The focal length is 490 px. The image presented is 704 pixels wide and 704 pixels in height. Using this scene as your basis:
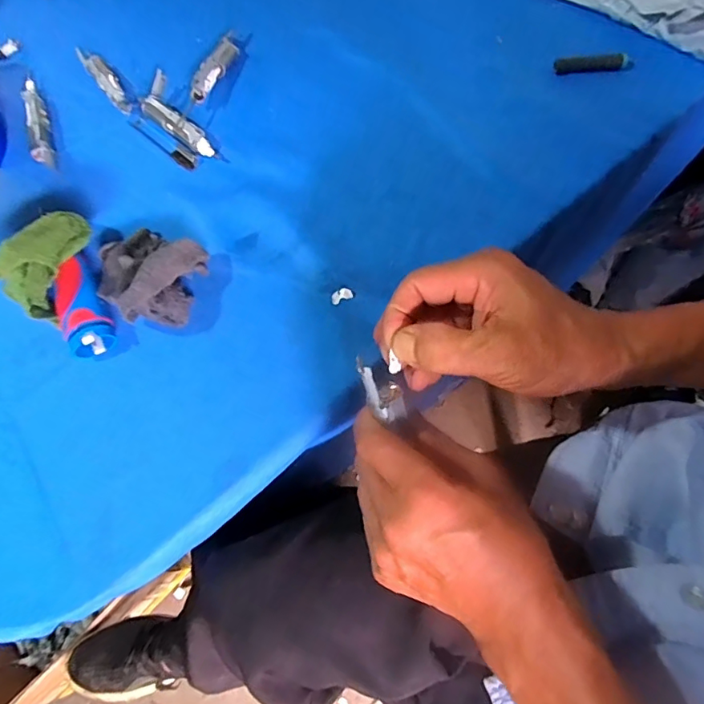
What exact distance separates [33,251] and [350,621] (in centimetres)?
35.3

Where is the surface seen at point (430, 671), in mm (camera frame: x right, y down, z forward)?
(52, 214, 330)

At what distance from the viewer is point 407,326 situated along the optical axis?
0.274 m

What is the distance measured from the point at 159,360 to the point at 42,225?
0.478 ft

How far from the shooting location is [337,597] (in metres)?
0.334

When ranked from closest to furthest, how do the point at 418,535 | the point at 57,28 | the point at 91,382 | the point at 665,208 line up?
the point at 418,535
the point at 91,382
the point at 57,28
the point at 665,208

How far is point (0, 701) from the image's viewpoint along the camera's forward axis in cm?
70.2

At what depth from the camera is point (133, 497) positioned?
359 millimetres

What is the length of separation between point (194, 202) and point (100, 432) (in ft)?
0.707

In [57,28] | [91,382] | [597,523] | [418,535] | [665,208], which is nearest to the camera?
[418,535]

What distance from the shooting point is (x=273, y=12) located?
539 millimetres

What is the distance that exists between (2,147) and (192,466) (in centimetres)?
37.9

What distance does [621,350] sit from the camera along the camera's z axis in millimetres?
258

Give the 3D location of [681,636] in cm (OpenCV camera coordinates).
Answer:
(19.2, 16.5, 28.7)

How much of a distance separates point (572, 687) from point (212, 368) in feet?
1.004

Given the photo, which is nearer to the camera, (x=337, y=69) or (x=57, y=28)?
(x=337, y=69)

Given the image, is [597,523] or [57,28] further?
[57,28]

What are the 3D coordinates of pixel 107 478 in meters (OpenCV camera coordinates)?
(-0.180, 0.093, 0.364)

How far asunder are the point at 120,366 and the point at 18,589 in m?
0.166

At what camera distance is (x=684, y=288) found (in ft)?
2.973

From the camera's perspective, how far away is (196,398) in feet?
1.268

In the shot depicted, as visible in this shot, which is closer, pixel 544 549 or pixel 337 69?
pixel 544 549

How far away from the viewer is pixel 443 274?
0.272 metres
